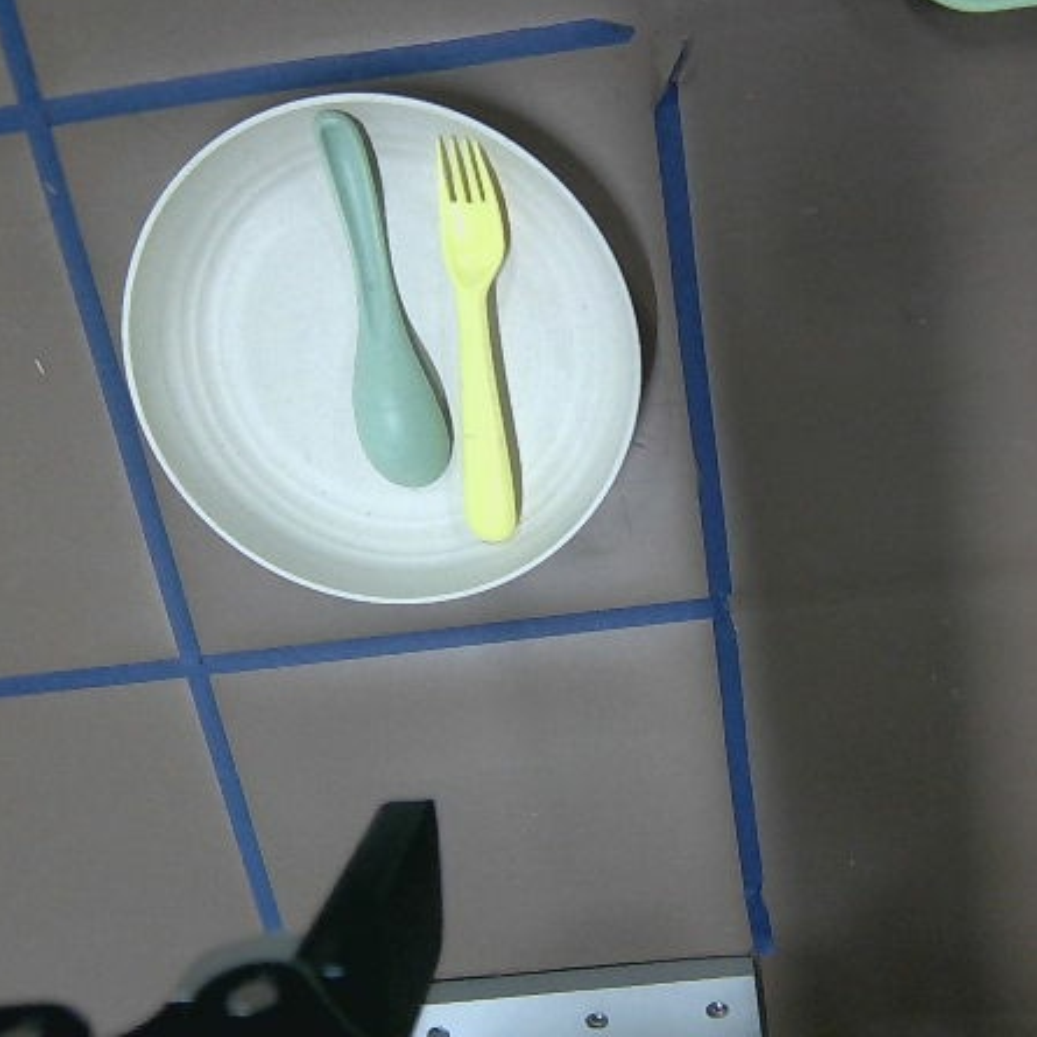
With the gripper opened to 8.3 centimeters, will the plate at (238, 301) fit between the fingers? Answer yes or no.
no
